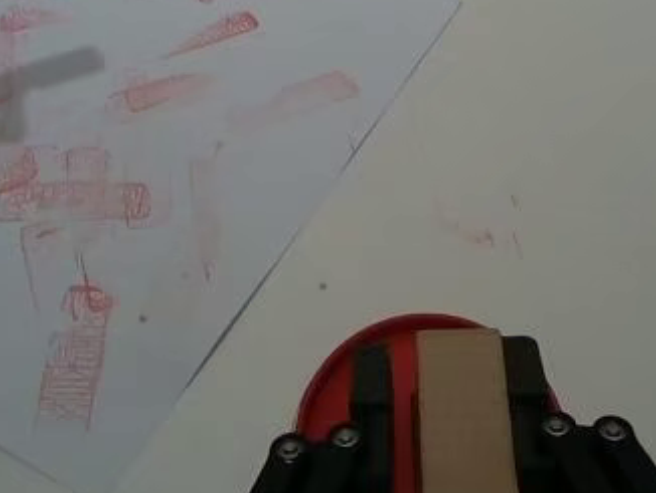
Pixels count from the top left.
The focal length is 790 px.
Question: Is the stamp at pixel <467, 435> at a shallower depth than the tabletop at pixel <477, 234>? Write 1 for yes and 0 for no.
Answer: 1

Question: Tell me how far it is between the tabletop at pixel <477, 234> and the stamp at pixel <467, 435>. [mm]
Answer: From the tabletop at pixel <477, 234> to the stamp at pixel <467, 435> it is 92 millimetres.

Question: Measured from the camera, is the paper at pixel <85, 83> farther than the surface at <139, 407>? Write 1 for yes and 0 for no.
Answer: 1

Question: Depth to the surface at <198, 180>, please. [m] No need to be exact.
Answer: The depth of the surface at <198, 180> is 0.23 metres.

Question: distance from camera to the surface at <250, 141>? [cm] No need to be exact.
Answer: The surface at <250, 141> lies at roughly 24 centimetres from the camera.

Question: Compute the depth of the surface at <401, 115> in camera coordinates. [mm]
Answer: The surface at <401, 115> lies at roughly 248 millimetres from the camera.

